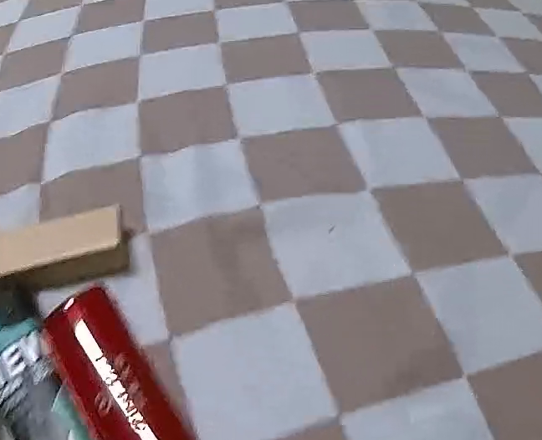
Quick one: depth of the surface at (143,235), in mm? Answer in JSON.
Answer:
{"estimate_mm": 169}
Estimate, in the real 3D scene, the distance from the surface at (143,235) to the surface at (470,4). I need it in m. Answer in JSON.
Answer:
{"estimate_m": 0.254}
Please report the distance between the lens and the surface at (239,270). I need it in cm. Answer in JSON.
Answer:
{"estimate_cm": 16.1}
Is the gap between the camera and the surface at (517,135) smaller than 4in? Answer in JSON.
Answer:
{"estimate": false}
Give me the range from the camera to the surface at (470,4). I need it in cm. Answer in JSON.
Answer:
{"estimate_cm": 30.0}
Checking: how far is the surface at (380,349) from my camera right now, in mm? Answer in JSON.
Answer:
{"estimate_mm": 144}
